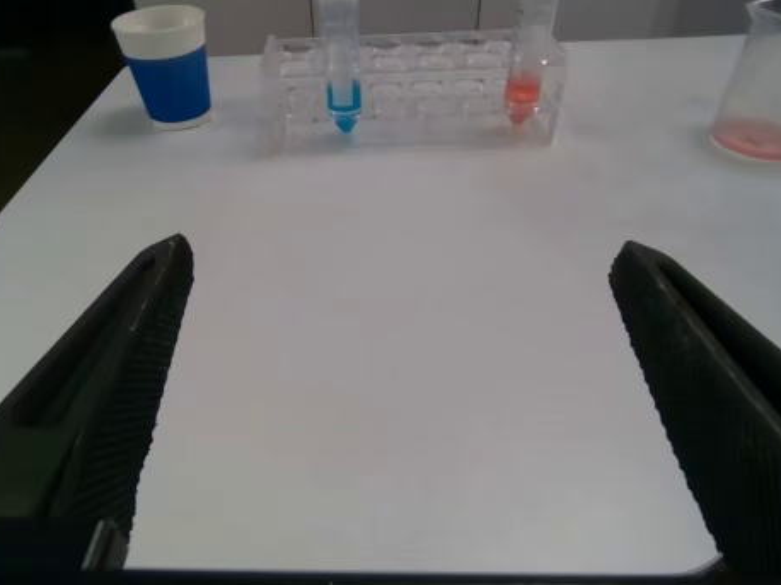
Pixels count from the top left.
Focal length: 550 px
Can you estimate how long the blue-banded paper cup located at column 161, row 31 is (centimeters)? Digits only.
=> 10.5
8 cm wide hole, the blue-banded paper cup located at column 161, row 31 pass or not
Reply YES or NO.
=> YES.
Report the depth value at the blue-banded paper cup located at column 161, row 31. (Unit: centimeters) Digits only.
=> 44.0
